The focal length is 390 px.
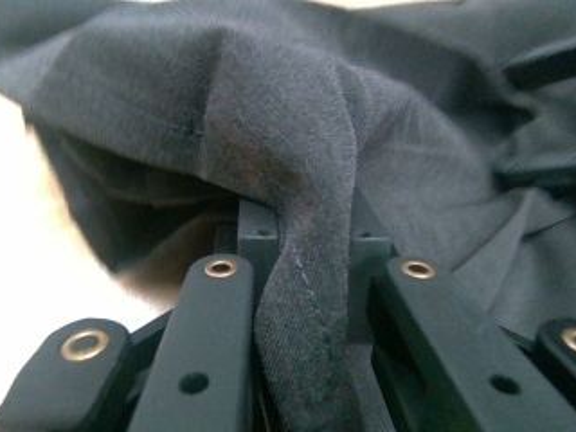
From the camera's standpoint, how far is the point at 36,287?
0.564 feet

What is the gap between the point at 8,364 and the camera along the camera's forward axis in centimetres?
15.7

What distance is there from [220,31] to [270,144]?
0.03m

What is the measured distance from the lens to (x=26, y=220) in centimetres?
18.5

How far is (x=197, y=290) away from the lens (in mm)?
72

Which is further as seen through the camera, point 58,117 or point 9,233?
point 9,233

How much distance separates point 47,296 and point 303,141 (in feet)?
0.48

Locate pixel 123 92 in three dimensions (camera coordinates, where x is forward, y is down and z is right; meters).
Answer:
(0.107, -0.034, -0.046)

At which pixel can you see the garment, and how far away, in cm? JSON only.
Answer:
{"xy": [287, 126], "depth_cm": 9.3}

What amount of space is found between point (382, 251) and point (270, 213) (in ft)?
0.09

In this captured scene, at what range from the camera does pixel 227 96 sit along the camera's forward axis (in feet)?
0.31

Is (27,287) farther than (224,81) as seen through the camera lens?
Yes

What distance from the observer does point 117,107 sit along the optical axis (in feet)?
0.35

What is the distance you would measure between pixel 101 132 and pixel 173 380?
83 millimetres

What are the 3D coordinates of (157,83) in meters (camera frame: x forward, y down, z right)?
(0.103, -0.036, -0.035)

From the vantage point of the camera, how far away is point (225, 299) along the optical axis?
70mm

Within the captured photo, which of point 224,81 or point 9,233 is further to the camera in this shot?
point 9,233

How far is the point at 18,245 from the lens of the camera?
0.18 m
